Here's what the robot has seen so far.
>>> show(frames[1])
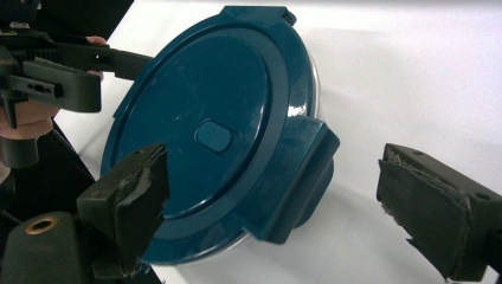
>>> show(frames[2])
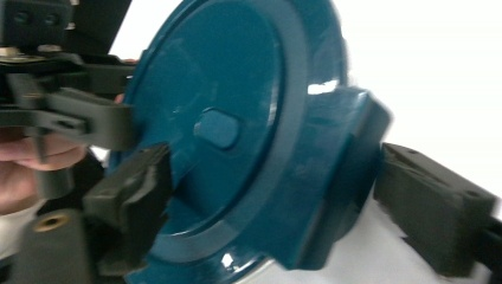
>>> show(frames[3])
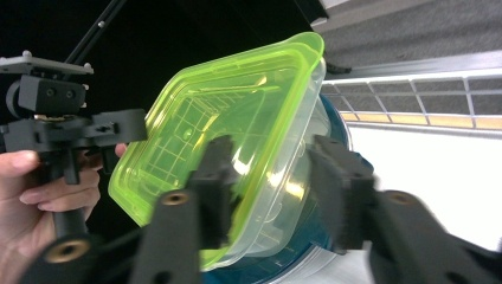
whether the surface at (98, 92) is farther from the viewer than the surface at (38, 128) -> yep
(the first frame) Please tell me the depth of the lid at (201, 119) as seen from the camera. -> about 13.4 centimeters
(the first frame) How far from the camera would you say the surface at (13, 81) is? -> about 14.7 centimeters
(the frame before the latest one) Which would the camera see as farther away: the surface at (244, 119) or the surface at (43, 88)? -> the surface at (43, 88)
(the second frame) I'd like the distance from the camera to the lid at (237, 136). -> about 10.4 centimeters
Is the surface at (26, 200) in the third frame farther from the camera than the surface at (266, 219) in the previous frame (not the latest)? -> yep
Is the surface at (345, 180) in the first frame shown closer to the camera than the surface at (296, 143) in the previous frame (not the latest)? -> nope
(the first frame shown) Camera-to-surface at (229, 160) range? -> about 11.4 centimeters
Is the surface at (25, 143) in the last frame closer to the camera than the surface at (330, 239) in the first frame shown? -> nope
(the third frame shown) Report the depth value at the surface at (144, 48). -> about 105.7 centimeters
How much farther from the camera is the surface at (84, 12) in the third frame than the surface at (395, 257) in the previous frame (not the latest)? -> 78.3 centimeters
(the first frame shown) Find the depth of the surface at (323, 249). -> about 14.6 centimeters
